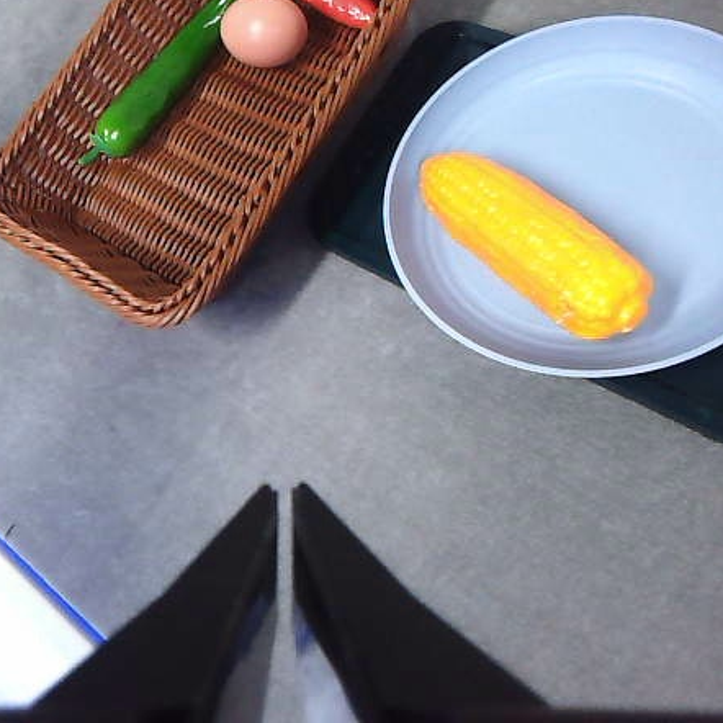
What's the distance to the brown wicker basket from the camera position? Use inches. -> Roughly 18.8 in.
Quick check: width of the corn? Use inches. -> Roughly 1.7 in.
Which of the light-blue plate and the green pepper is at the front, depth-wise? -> The light-blue plate.
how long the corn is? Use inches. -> Roughly 5.2 in.
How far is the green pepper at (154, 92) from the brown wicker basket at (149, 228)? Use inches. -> Roughly 3.5 in.
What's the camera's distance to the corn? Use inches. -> Roughly 13.3 in.
